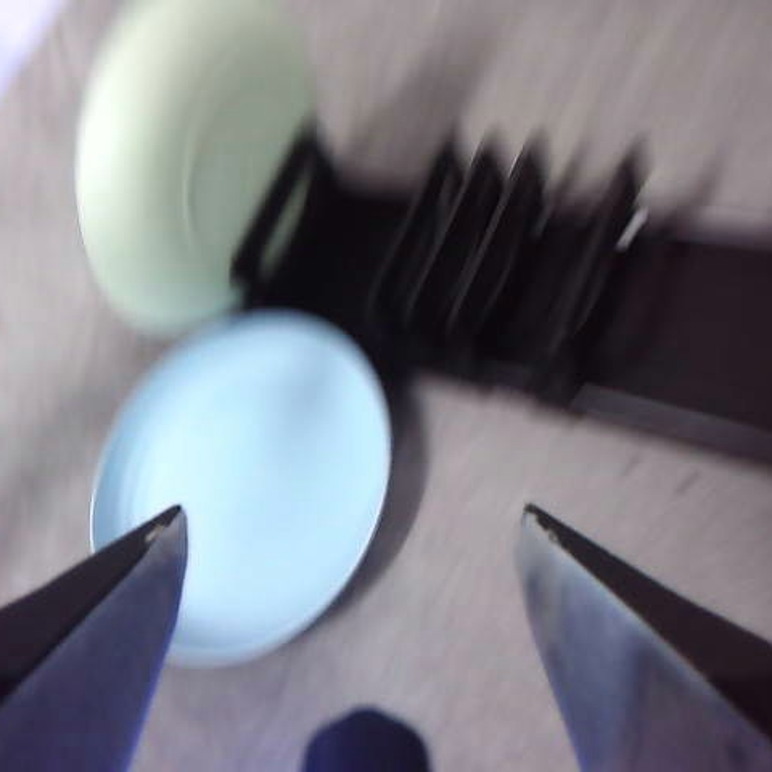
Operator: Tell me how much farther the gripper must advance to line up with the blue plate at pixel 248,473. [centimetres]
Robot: 27.8 cm forward.
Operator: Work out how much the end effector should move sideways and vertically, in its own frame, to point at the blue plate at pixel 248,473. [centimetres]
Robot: It's 6.5 cm left and 13.9 cm down in the gripper's frame.
